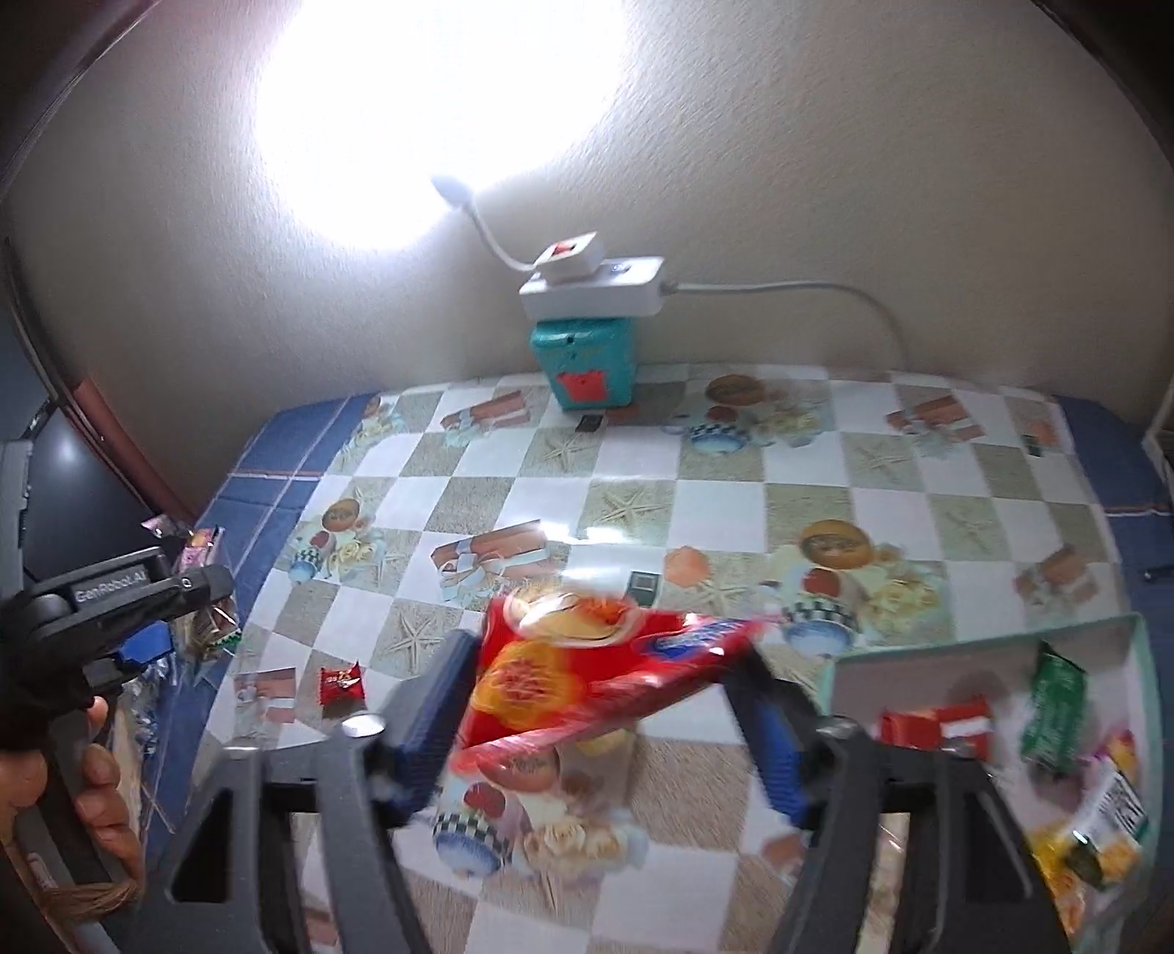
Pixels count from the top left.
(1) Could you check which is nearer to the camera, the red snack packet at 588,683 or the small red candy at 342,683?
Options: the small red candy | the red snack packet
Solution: the red snack packet
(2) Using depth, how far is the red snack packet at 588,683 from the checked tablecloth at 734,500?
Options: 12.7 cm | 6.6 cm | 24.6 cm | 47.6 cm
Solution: 24.6 cm
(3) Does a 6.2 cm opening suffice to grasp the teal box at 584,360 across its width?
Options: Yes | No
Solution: No
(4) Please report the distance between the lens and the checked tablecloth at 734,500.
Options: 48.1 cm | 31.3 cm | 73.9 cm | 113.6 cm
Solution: 31.3 cm
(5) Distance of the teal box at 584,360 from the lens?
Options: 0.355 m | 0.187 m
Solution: 0.355 m
